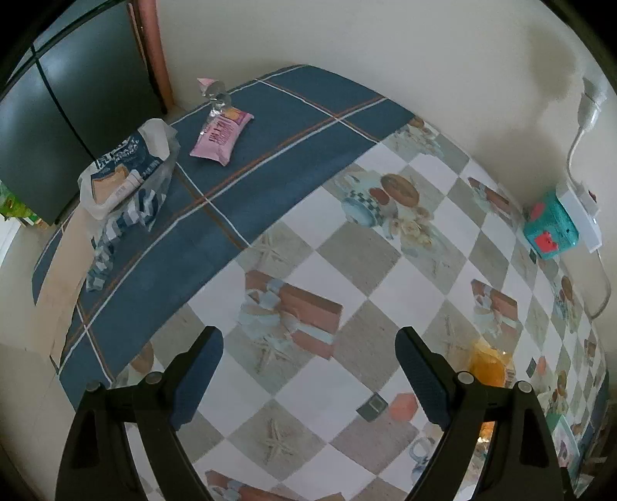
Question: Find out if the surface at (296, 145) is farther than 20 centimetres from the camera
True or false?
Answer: true

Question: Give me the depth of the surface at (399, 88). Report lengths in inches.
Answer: Close to 12.4 inches.

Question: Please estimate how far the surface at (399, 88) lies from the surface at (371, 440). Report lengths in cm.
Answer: Straight line: 51.2 centimetres.

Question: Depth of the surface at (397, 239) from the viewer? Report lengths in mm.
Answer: I'd estimate 237 millimetres.

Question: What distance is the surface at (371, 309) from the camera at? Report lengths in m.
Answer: It's roughly 0.209 metres from the lens.

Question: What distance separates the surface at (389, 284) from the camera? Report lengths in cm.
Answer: The depth is 21.9 centimetres.

